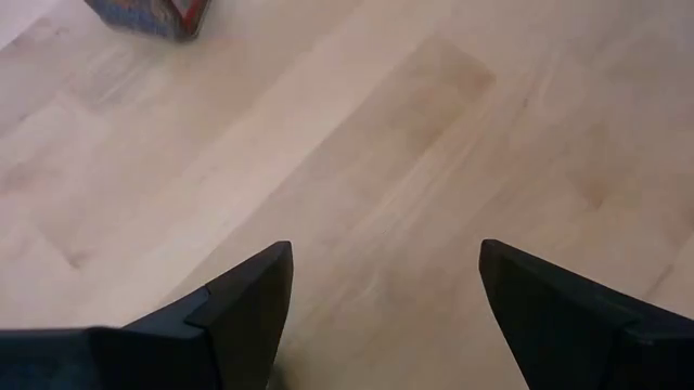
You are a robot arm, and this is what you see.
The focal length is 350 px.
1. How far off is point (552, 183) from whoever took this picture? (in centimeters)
20.1 centimeters.
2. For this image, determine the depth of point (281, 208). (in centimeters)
19.8 centimeters.
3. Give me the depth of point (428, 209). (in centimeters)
19.8 centimeters.
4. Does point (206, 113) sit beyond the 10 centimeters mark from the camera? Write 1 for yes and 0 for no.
1
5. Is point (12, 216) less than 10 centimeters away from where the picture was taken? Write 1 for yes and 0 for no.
0
